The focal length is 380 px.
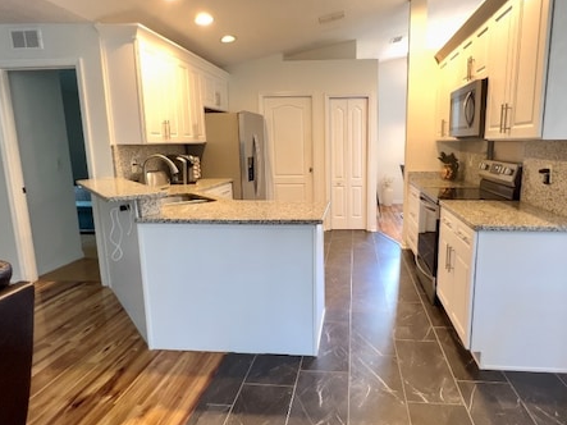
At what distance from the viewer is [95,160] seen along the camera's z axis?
354cm

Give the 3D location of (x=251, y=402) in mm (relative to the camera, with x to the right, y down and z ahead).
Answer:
(-165, 1028, 2089)

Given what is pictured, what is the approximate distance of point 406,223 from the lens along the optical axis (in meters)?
4.63

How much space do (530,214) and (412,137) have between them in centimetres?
230

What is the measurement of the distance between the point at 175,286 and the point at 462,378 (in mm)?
1849

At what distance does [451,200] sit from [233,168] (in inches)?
106

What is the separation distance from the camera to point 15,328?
1.66m

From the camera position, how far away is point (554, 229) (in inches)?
76.7

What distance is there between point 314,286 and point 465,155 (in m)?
2.82

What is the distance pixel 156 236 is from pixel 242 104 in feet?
11.5

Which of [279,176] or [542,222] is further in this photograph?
[279,176]

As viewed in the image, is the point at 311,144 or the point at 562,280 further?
the point at 311,144

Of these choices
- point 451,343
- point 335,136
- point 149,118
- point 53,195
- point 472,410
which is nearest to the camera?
point 472,410

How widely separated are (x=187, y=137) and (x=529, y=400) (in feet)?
12.2

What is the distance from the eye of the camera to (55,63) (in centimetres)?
338

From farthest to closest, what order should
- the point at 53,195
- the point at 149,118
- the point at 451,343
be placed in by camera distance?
the point at 53,195
the point at 149,118
the point at 451,343

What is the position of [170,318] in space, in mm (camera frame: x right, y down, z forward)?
(-725, 690, 2572)

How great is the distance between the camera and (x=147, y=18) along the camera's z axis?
3389 mm

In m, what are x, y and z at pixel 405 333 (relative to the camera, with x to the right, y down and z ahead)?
(0.88, 0.87, 2.65)

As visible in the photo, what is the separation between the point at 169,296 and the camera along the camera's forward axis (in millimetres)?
2542

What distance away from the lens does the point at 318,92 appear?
5.33 metres

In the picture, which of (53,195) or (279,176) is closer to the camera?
(53,195)

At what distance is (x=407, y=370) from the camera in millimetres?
2248
